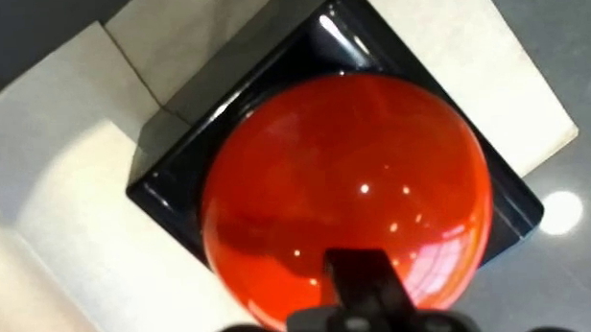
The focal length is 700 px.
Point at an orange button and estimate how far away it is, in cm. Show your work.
Location: (350, 170)
Edge pixels: (201, 217), (489, 178)
Size in the image = sqrt((489 - 201)**2 + (217 - 178)**2) = 291 px
Actual size ~ 8.2 cm
Distance = focal length * actual size / size in the image = 700 * 8.2 / 291 = 19.7 cm
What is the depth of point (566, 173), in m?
0.310
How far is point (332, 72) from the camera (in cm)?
20.6
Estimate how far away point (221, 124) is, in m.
0.213
